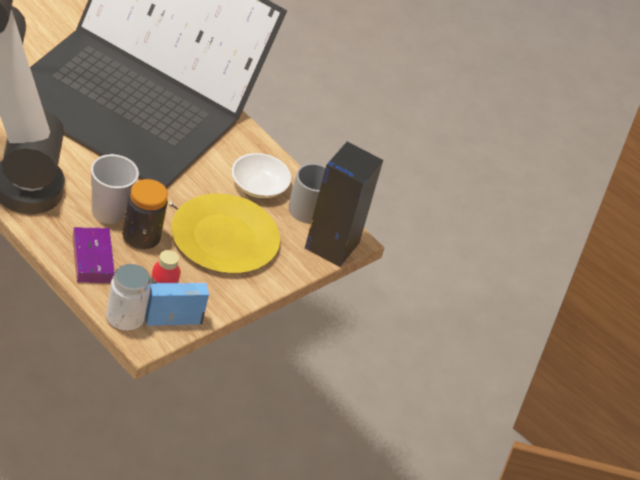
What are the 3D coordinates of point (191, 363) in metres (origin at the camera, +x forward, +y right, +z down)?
(4.379, -0.258, 0.248)

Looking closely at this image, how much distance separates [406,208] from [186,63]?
1056 mm

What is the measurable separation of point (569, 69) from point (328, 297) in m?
1.04

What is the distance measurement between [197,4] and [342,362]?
936 mm

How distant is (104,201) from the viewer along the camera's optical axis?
3.59m

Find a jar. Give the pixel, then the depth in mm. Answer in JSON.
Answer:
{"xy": [128, 297], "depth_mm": 3421}

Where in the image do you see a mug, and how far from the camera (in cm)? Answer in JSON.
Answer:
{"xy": [306, 192], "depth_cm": 368.0}

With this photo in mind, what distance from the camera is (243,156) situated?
12.379 ft

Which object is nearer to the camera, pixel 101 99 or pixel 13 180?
pixel 13 180

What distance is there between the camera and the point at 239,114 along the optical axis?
3.86 m

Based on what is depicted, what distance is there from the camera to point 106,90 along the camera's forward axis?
12.629ft

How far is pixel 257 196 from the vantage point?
372.2 cm

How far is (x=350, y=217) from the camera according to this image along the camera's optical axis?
3588 millimetres

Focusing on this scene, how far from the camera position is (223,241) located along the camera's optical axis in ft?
11.99

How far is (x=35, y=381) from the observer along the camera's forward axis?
4.27m

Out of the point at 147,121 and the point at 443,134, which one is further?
the point at 443,134

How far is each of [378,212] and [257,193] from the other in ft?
3.60

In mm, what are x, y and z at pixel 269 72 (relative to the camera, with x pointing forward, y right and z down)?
(5046, -117, -387)

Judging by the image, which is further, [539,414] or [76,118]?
[539,414]
